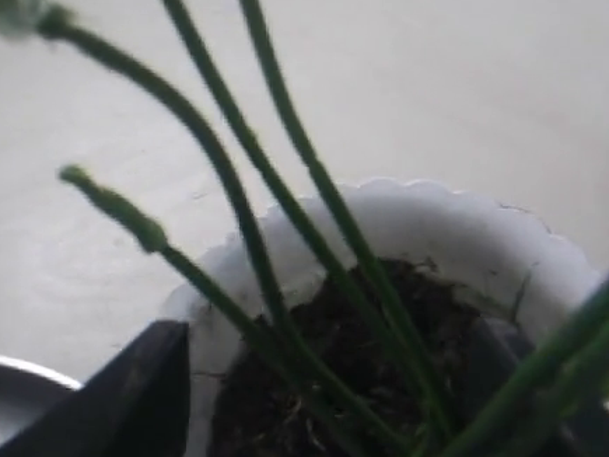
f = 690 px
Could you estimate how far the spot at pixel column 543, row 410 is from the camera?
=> 3.5 inches.
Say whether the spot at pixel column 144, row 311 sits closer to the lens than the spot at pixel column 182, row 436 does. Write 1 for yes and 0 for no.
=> 0
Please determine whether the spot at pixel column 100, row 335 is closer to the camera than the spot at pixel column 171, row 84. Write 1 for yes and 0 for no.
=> 1
